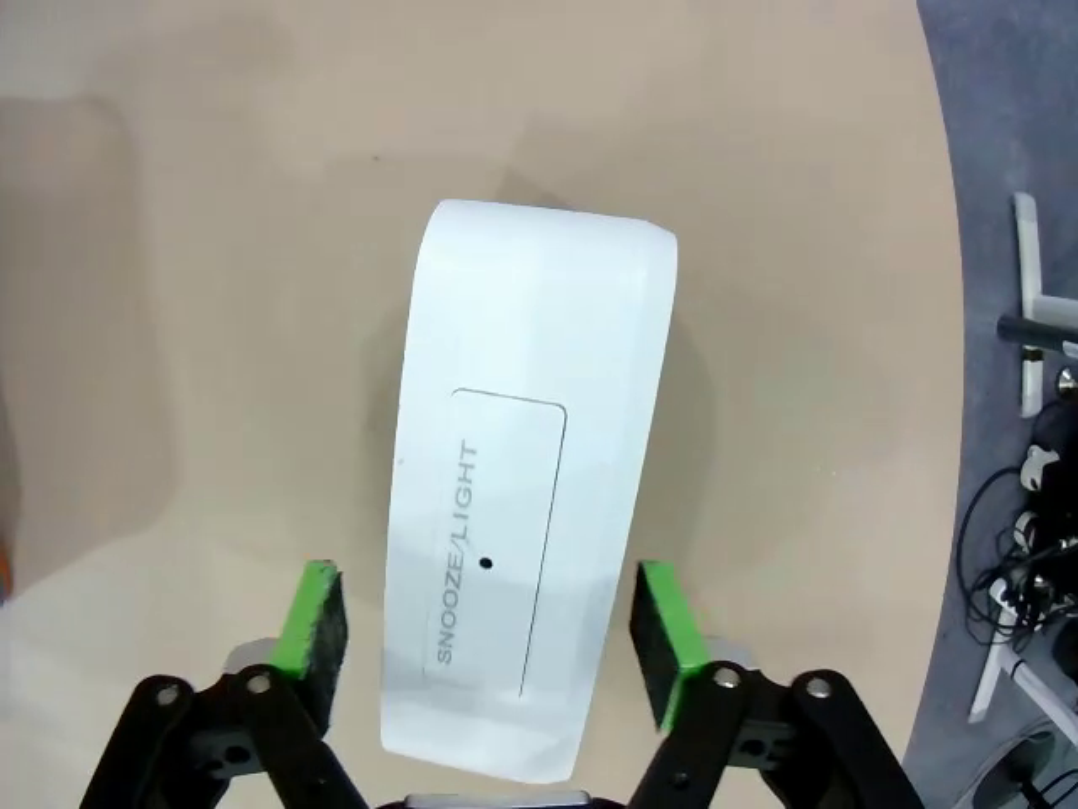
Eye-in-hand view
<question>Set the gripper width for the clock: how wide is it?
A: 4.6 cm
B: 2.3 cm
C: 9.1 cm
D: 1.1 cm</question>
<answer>A</answer>
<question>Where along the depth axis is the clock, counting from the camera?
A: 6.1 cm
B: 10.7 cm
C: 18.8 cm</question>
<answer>B</answer>
